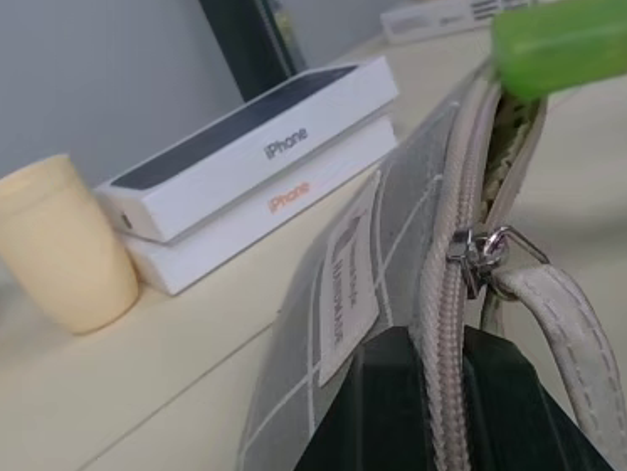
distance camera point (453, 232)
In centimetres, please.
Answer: 9.6 cm
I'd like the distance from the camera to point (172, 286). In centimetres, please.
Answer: 36.6 cm
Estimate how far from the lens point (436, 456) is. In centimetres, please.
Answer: 6.7 cm
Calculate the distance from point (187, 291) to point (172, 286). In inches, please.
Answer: 0.3 in
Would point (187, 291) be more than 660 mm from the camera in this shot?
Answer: no
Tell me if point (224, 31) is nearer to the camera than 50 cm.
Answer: no
